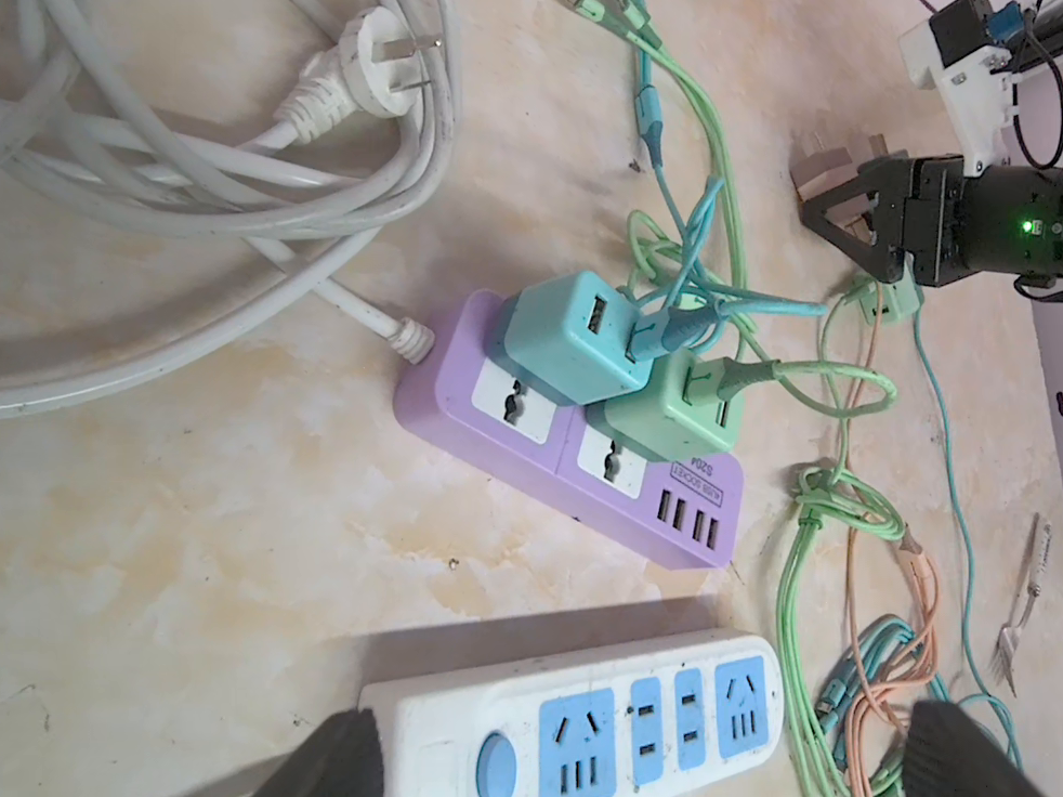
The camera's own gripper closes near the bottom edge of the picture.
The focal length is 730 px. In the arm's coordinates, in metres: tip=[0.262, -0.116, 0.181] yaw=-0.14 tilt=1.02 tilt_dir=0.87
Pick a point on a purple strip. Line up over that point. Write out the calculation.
Purple strip: at (602, 441)
Spot straight below the gripper: (247, 676)
Error right in the picture ≈ 0.109 m
Error up in the picture ≈ 0.076 m
Picture right, in the arm's axes = (cos(yaw), sin(yaw)) = (cos(-0.14), sin(-0.14)) = (0.990, -0.140)
Picture up, in the arm's axes = (-sin(yaw), cos(yaw)) = (0.140, 0.990)
Move = error right · picture right + error up · picture up = 0.109 · (0.990, -0.140) + 0.076 · (0.140, 0.990) = (0.119, 0.060) m
Target = tip + move = (0.262, -0.116) + (0.119, 0.060) = (0.381, -0.056) m
Distance to move = √(0.119² + 0.060²) = 0.133 m
Lined up already (within 0.02 m)? 0.133 ≥ 0.02, so no
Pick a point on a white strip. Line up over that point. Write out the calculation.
White strip: at (575, 755)
Spot straight below the gripper: (247, 676)
Error right in the picture ≈ 0.103 m
Error up in the picture ≈ -0.028 m
Picture right, in the arm's axes = (cos(yaw), sin(yaw)) = (cos(-0.14), sin(-0.14)) = (0.990, -0.140)
Picture up, in the arm's axes = (-sin(yaw), cos(yaw)) = (0.140, 0.990)
Move = error right · picture right + error up · picture up = 0.103 · (0.990, -0.140) + (-0.028) · (0.140, 0.990) = (0.098, -0.042) m
Target = tip + move = (0.262, -0.116) + (0.098, -0.042) = (0.360, -0.158) m
Distance to move = √(0.098² + (-0.042)²) = 0.107 m
Lined up already (within 0.02 m)? 0.107 ≥ 0.02, so no
